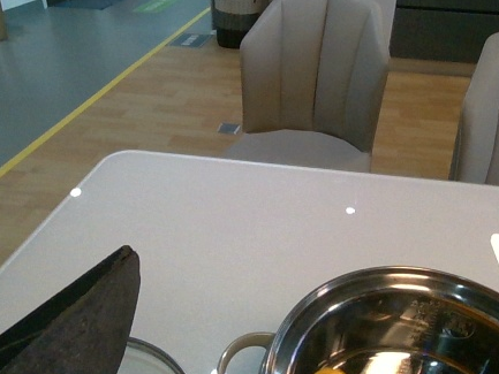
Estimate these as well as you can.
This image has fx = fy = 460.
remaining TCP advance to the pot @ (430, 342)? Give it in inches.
7.5 inches.
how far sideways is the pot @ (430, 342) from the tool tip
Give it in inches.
4.6 inches to the right.
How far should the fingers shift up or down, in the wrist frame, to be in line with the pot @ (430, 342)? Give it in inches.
10.1 inches down.
